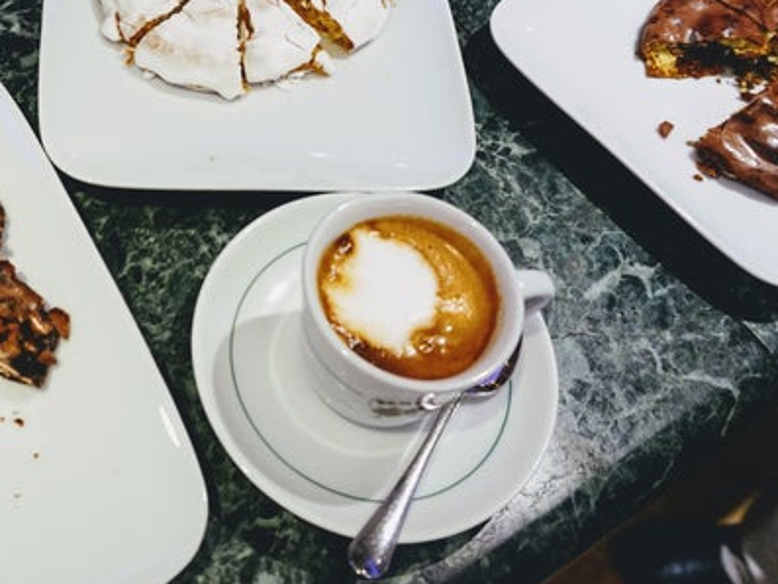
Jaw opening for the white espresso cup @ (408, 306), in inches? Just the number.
3.3

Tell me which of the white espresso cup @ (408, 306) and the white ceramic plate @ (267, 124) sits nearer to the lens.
white espresso cup

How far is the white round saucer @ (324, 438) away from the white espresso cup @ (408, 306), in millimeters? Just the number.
61

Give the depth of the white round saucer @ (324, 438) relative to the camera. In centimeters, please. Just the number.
43.6

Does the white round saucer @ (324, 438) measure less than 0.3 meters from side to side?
yes

